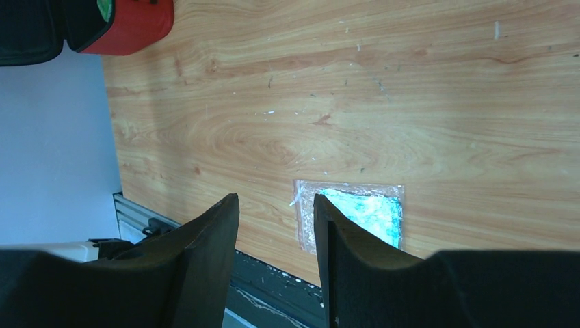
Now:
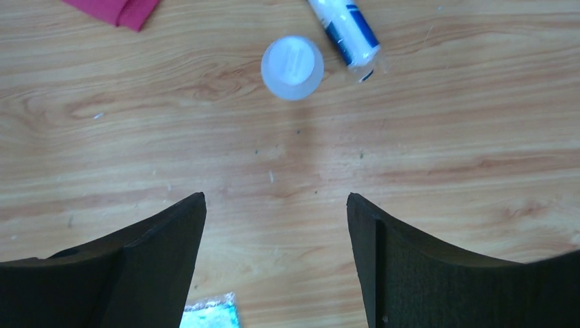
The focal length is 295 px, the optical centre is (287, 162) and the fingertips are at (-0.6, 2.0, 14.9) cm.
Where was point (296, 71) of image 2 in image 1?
out of view
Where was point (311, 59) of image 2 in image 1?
out of view
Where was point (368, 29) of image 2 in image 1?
out of view
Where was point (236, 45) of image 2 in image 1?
out of view
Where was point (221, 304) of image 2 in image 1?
[385, 196]
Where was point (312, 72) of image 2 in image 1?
out of view
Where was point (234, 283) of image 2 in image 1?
[407, 175]
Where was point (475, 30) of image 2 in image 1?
out of view
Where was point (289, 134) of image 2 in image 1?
out of view
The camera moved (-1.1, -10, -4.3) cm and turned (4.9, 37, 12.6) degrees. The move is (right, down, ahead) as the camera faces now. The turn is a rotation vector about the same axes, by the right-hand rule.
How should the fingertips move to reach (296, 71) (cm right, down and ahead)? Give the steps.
Match in image 1: out of view, so can't triangulate
Estimated depth ~ 18.0 cm
Right of the camera = (x - centre x) * depth / focal length = (296 - 287) * 18.0 / 295 = 0.5 cm
Down from the camera = (y - centre y) * depth / focal length = (71 - 162) * 18.0 / 295 = -5.6 cm
Offset = (right, down, depth) - fingertips = (0.5, -5.6, 18.0) - (-0.6, 2.0, 14.9) = (1.1, -7.6, 3.1) cm
Would the fingertips close on that exact spot? no
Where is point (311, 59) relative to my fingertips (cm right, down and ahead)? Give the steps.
Match in image 1: out of view, so can't triangulate
Estimated depth ~ 17.8 cm
Right of the camera = (x - centre x) * depth / focal length = (311 - 287) * 17.8 / 295 = 1.4 cm
Down from the camera = (y - centre y) * depth / focal length = (59 - 162) * 17.8 / 295 = -6.2 cm
Offset = (right, down, depth) - fingertips = (1.4, -6.2, 17.8) - (-0.6, 2.0, 14.9) = (2.0, -8.2, 2.9) cm
Would the fingertips close on that exact spot? no
